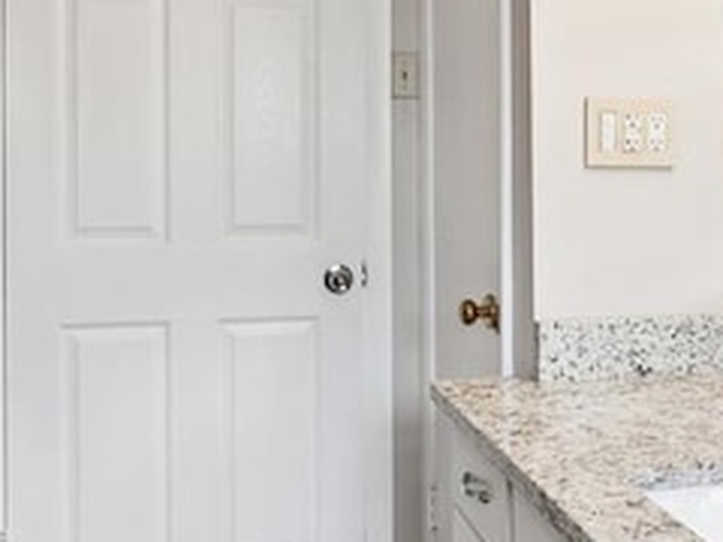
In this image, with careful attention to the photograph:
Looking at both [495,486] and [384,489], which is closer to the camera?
[495,486]

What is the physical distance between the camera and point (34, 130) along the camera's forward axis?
211 centimetres

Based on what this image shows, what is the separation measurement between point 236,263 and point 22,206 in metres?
0.49

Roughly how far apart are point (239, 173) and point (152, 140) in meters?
0.21

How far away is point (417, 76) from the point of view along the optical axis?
2212 millimetres

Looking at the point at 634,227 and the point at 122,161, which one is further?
the point at 122,161

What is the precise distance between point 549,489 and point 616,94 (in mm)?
745

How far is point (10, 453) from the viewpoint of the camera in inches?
86.3

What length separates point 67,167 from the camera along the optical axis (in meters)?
2.14

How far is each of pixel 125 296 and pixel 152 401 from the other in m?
0.26

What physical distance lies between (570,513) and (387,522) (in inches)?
56.4

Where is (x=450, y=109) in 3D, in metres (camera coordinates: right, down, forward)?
(0.21, -0.37, 1.99)

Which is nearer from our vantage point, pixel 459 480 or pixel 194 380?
pixel 459 480

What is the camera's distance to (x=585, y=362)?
1497 millimetres

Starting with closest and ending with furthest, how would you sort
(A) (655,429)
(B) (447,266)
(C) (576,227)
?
1. (A) (655,429)
2. (C) (576,227)
3. (B) (447,266)

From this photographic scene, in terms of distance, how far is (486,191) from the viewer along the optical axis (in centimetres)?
171

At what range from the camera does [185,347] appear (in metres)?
2.22

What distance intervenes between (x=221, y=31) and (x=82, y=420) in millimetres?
952

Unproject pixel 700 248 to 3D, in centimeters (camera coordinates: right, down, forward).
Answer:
(61, -4, 154)

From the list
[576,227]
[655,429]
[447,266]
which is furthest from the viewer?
[447,266]

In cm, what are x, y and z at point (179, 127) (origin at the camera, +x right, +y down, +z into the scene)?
(-42, -34, 215)

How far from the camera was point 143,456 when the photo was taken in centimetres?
224

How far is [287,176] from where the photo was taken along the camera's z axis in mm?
2206
